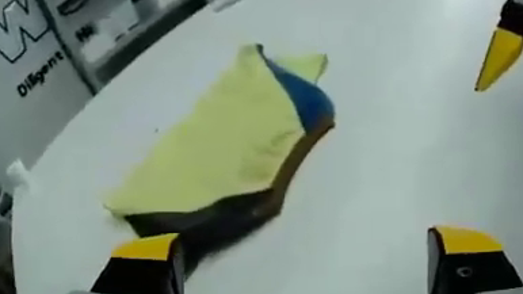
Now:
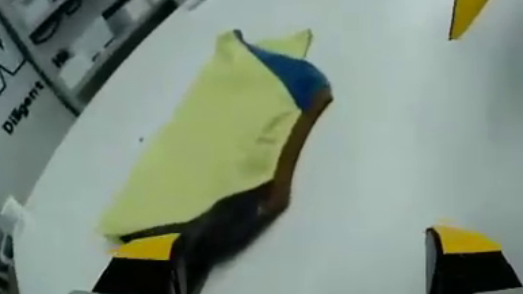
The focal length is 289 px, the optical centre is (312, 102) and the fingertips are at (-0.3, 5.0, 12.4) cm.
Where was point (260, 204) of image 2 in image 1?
[256, 207]
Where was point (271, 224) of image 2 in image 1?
[264, 225]
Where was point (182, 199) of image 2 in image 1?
[186, 192]
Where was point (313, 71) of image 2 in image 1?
[322, 96]
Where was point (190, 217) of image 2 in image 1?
[192, 209]
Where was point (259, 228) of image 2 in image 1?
[252, 227]
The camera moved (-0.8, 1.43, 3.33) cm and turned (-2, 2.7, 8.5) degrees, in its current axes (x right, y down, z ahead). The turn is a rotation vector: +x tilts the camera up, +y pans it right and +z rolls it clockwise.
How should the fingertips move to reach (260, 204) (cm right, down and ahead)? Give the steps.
Match in image 1: (256, 207)
Lens distortion: small
With the camera's turn undone = (256, 207) rotated by (2, -2.7, -8.5) degrees = (258, 205)
Parallax in x = 258 - 260 = -2 px, too small to triangulate
Depth by eye ≈ 23.2 cm
Right of the camera ≈ -4.3 cm
Down from the camera ≈ 8.7 cm
Offset = (right, down, depth) - fingertips = (-4.3, 8.7, 23.2) - (-0.3, 5.0, 12.4) = (-4.0, 3.7, 10.8) cm
If I closed now, would that point be between the fingertips? no
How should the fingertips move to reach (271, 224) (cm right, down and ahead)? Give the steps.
Match in image 1: (264, 225)
Lens distortion: small
With the camera's turn undone = (264, 225) rotated by (2, -2.7, -8.5) degrees = (269, 221)
Parallax in y = 221 - 224 = -3 px, too small to triangulate
Depth by eye ≈ 22.2 cm
Right of the camera ≈ -3.3 cm
Down from the camera ≈ 10.1 cm
Offset = (right, down, depth) - fingertips = (-3.3, 10.1, 22.2) - (-0.3, 5.0, 12.4) = (-3.0, 5.1, 9.8) cm
If I closed now, would that point be between the fingertips? no
